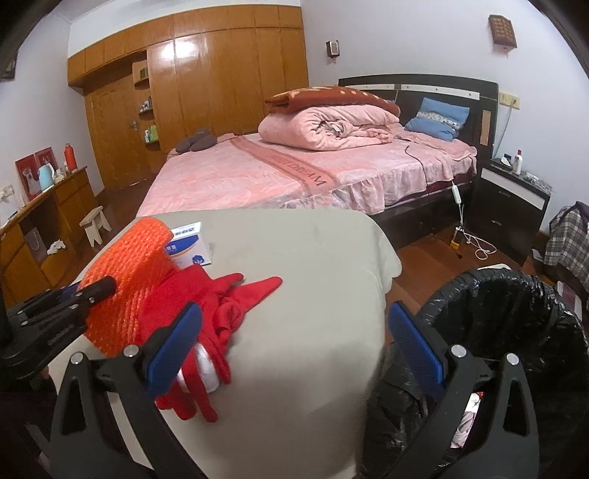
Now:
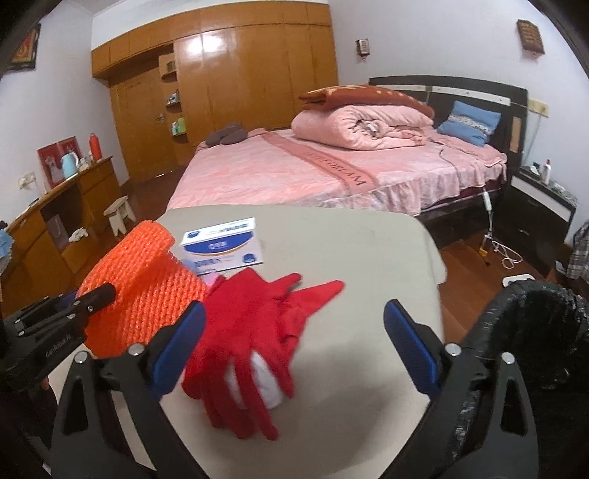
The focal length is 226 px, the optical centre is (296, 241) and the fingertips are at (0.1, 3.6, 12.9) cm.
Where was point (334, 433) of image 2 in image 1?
[266, 418]
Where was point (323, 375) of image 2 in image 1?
[256, 363]
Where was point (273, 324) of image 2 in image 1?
[211, 318]
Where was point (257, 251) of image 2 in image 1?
[205, 253]
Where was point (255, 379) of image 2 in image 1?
[197, 366]
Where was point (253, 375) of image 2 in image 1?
[195, 363]
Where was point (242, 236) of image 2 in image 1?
[189, 239]
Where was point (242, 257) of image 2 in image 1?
[191, 259]
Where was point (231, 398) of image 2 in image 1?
[177, 383]
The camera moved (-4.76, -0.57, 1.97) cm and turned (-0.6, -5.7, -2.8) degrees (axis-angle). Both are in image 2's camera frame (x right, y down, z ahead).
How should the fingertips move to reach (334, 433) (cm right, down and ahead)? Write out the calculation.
Match in image 1: (266, 418)
Lens distortion: too large to triangulate
Estimated depth: about 12.6 cm
Right of the camera: about 2.9 cm
Down from the camera: about 14.8 cm
From the fingertips = (right, down, depth) - fingertips = (2.9, 14.8, 12.6) - (0.1, 3.6, 12.9) = (2.8, 11.2, -0.3) cm
Would closing now pinch that exact spot? no
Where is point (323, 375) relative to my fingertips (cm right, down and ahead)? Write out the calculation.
Match in image 1: (256, 363)
Lens distortion: too large to triangulate
Estimated depth: about 17.3 cm
Right of the camera: about 2.4 cm
Down from the camera: about 11.8 cm
From the fingertips = (right, down, depth) - fingertips = (2.4, 11.8, 17.3) - (0.1, 3.6, 12.9) = (2.3, 8.2, 4.4) cm
Would closing now pinch that exact spot? no
